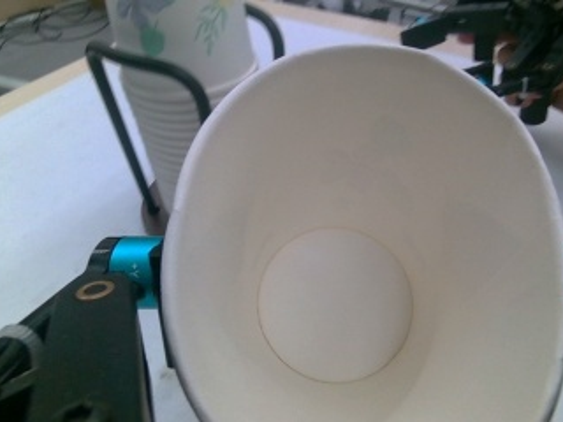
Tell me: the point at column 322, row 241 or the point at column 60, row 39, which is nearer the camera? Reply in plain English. It's the point at column 322, row 241.
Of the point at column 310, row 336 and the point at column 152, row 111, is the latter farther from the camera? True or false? True.
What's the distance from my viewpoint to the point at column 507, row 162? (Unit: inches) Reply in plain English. Estimated at 3.0 inches.
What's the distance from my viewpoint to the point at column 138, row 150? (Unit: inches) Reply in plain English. Approximately 13.3 inches.
